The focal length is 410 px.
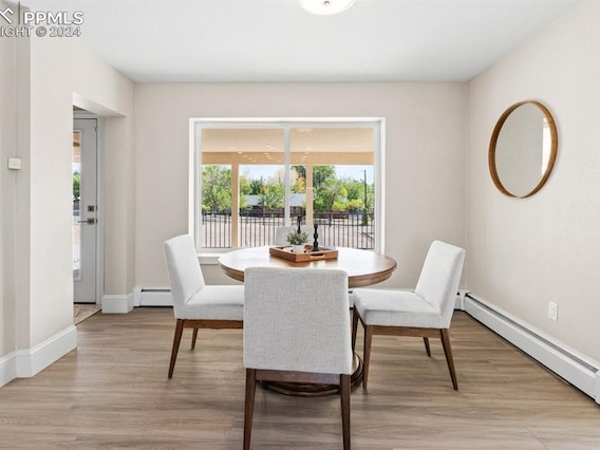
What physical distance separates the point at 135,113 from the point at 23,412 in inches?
119

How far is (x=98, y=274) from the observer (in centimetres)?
425

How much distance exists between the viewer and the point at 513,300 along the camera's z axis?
335 cm

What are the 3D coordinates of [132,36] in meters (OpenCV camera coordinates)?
(-1.26, -1.41, 3.01)

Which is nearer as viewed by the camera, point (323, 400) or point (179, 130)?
point (323, 400)

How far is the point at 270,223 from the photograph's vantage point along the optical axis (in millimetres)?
4512

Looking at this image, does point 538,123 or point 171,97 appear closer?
point 538,123

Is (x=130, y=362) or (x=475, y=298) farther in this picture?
(x=475, y=298)

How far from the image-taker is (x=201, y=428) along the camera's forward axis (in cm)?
200

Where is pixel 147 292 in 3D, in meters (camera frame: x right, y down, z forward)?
(-1.62, 0.71, 4.25)

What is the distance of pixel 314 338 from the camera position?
1784mm

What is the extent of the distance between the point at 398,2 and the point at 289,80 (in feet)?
5.67

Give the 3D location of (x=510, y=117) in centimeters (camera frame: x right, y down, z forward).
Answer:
(170, -87, 332)

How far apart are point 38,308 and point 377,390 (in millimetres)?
2245

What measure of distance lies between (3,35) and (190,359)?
7.87 ft

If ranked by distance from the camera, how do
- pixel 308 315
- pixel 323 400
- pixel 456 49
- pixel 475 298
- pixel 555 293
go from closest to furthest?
pixel 308 315, pixel 323 400, pixel 555 293, pixel 456 49, pixel 475 298

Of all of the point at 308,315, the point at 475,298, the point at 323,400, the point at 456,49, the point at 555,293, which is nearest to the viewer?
the point at 308,315

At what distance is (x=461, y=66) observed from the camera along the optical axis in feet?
12.2

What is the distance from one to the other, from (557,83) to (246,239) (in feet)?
10.2

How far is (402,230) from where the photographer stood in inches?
168

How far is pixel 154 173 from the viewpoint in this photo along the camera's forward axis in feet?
13.9

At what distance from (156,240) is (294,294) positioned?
292 cm

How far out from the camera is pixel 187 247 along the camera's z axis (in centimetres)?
289
